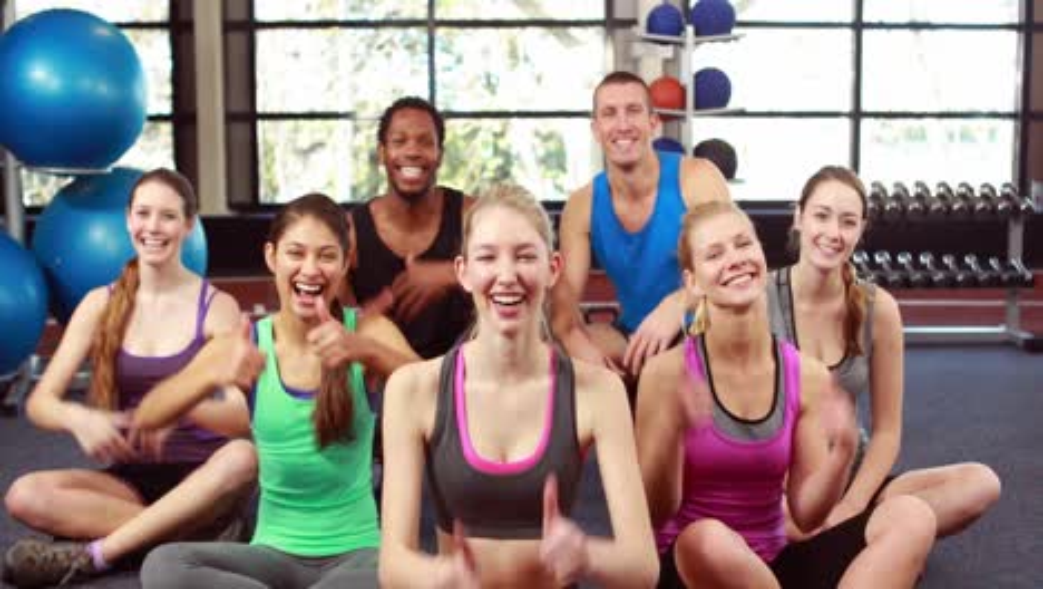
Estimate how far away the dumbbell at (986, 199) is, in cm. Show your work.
Opposite edges: (985, 182), (985, 215)
True size ≈ 15.1 cm
Size in the image = 215 - 182 = 33 px
Focal length ≈ 1250 px
Distance = focal length × true size / size in the image = 1250 × 15.1 / 33 = 572.0 cm
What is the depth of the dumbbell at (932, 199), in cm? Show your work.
Opposite edges: (913, 196), (948, 196)
True size ≈ 16.4 cm
Size in the image = 948 - 913 = 35 px
Distance = focal length × true size / size in the image = 1250 × 16.4 / 35 = 585.7 cm
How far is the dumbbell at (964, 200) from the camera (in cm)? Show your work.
Opposite edges: (964, 182), (964, 215)
True size ≈ 15.6 cm
Size in the image = 215 - 182 = 33 px
Distance = focal length × true size / size in the image = 1250 × 15.6 / 33 = 590.9 cm
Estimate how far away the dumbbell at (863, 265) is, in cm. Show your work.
Opposite edges: (859, 250), (868, 281)
True size ≈ 15.0 cm
Size in the image = √((868 - 859)² + (281 - 250)²) = 32 px
Distance = focal length × true size / size in the image = 1250 × 15.0 / 32 = 585.9 cm
